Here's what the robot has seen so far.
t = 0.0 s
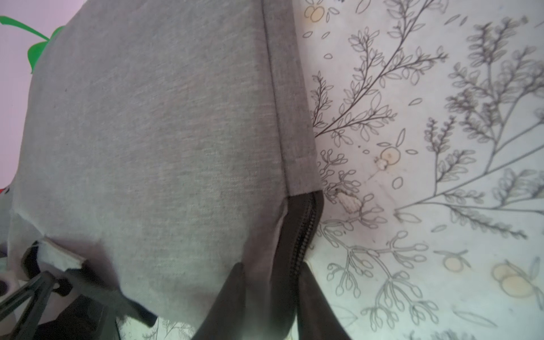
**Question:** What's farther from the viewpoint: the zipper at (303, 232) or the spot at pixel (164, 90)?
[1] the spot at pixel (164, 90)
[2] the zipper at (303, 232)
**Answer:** 1

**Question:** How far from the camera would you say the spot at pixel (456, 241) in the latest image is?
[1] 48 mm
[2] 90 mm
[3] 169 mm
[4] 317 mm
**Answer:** 2

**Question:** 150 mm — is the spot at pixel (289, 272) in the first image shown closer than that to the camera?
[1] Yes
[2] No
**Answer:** 1

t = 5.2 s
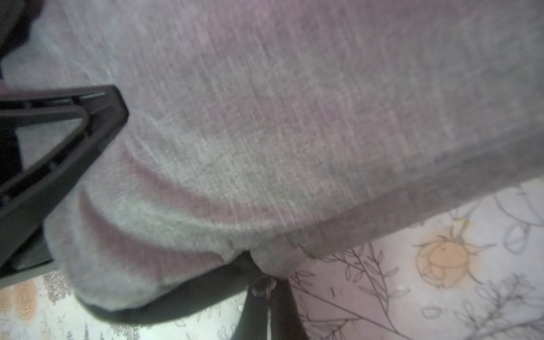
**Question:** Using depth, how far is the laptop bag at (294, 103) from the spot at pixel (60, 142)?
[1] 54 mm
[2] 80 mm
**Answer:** 2

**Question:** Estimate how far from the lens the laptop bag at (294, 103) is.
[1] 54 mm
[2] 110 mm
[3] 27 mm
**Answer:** 1

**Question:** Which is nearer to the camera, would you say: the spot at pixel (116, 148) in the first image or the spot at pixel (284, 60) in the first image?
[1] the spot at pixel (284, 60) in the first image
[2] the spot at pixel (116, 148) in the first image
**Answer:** 1

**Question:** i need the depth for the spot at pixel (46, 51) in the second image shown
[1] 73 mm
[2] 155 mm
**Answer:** 1

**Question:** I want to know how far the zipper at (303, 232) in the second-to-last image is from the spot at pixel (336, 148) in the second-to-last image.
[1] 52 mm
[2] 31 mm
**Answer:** 1

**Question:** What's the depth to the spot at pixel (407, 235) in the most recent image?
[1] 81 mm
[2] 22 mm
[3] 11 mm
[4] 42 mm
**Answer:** 1

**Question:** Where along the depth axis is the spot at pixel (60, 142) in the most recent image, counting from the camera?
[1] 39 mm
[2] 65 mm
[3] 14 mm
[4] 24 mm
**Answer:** 2

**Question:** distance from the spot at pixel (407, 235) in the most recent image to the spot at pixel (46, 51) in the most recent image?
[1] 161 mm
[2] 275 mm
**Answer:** 1

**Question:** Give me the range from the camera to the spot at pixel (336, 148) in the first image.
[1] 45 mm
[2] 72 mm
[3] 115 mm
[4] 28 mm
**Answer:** 3

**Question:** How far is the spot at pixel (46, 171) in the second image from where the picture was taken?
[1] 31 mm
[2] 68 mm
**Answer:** 2

